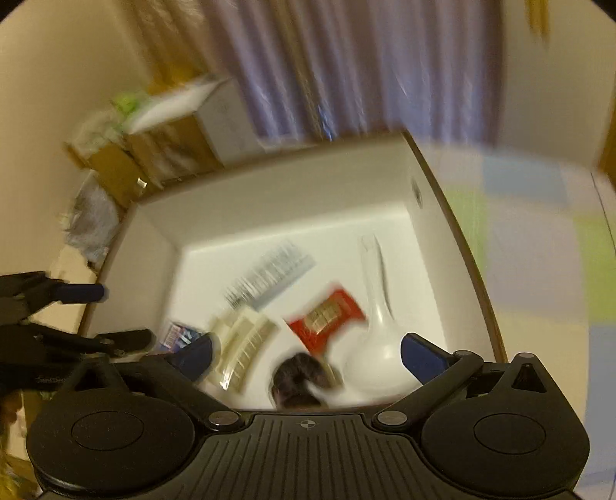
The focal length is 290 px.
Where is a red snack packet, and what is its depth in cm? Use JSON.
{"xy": [327, 315], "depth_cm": 25.9}
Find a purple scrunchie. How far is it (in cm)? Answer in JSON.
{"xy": [300, 377], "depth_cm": 22.5}
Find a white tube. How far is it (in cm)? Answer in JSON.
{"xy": [270, 277], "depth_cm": 31.3}
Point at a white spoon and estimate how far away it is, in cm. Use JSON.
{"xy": [377, 339], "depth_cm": 25.8}
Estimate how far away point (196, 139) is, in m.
0.313
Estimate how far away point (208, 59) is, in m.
1.143
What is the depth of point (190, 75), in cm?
112.6
